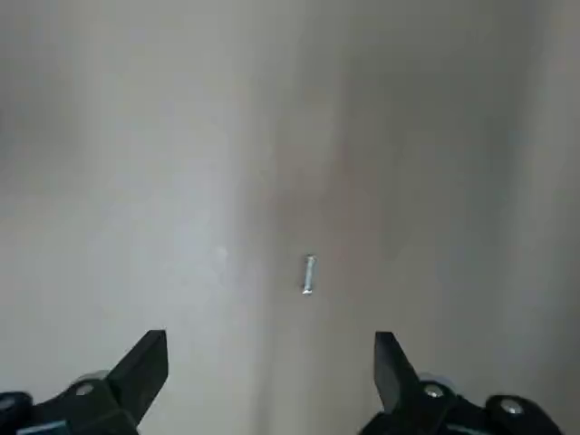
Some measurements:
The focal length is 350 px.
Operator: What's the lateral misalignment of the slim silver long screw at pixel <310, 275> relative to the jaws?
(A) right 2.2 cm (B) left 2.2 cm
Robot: (A) right 2.2 cm
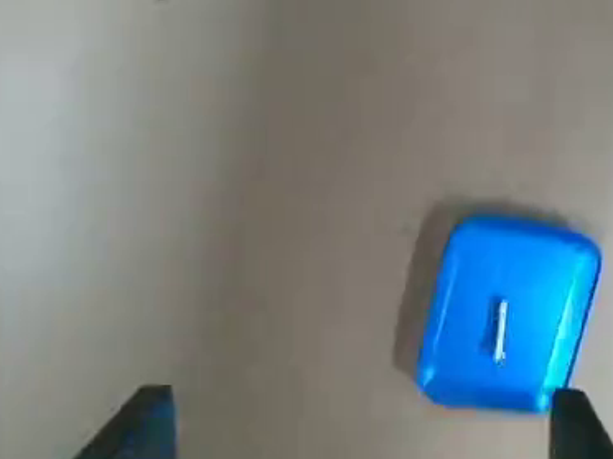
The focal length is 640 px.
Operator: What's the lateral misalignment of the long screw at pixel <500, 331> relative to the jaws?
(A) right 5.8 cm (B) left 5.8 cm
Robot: (A) right 5.8 cm
